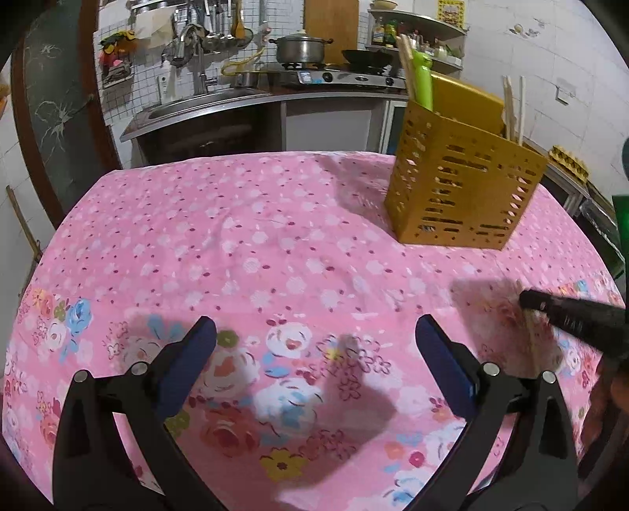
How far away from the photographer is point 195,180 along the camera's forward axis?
291mm

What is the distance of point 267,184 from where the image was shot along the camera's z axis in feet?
0.934

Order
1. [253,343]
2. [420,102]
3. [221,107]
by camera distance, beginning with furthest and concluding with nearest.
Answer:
[221,107]
[420,102]
[253,343]

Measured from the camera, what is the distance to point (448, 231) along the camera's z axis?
21.7 cm

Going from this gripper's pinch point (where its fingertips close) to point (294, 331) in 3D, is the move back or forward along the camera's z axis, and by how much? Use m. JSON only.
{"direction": "forward", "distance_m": 0.029}

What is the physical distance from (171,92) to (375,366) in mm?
1374

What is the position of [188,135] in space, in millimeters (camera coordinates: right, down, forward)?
(-470, -431, 751)

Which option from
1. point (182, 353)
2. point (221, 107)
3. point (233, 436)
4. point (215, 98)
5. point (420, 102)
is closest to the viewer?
point (182, 353)

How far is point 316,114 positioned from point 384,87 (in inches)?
18.35

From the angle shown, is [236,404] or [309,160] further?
[309,160]

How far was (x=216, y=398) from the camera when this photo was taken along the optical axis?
120 mm

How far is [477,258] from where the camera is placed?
0.714 feet

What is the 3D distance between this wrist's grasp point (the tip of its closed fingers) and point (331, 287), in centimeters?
5.8

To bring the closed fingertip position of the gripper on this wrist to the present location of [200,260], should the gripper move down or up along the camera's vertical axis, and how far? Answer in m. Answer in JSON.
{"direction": "up", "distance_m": 0.026}

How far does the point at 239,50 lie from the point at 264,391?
1481 millimetres

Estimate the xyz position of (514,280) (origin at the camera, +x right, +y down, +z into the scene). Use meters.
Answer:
(0.221, 0.032, 0.198)

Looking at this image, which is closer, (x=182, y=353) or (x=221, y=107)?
(x=182, y=353)

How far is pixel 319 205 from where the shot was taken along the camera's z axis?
257 millimetres

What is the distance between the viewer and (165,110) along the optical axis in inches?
30.16

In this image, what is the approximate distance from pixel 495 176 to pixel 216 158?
367 millimetres

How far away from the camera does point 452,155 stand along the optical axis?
0.525 feet

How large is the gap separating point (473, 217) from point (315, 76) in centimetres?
97.7

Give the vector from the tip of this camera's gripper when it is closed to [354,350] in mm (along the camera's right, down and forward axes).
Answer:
(27, 32, 21)

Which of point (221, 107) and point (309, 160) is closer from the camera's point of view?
point (309, 160)

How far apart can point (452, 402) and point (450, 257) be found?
7.15 inches

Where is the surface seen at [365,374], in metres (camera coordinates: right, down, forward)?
(0.033, 0.080, 0.140)

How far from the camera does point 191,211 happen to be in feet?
0.797
